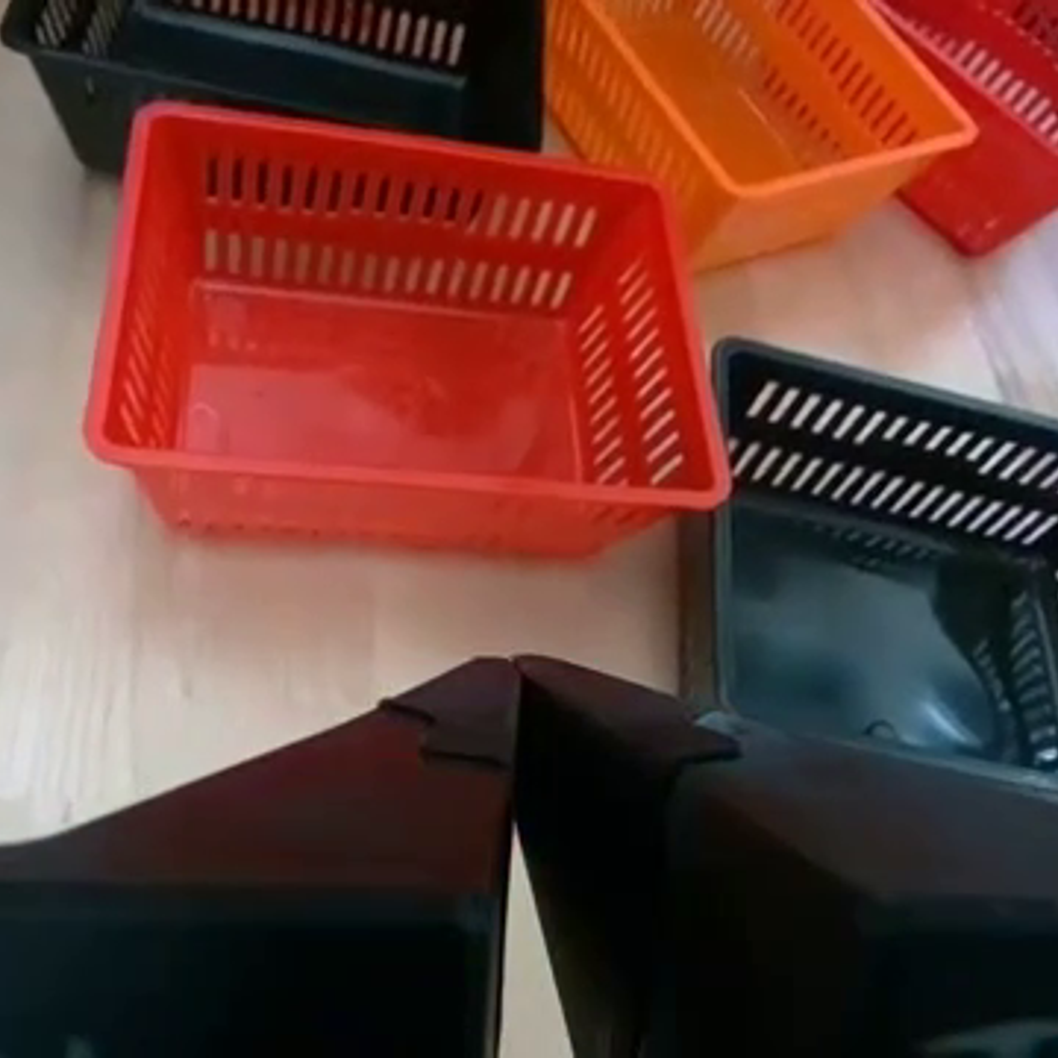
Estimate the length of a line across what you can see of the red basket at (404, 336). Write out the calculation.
True span ~ 15.2 cm
Opposite edges: (106, 306), (709, 391)
Apparent span = sqrt((709 - 106)**2 + (391 - 306)**2) = 609 px
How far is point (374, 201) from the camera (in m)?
0.28
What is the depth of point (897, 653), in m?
0.29
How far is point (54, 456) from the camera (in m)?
0.27
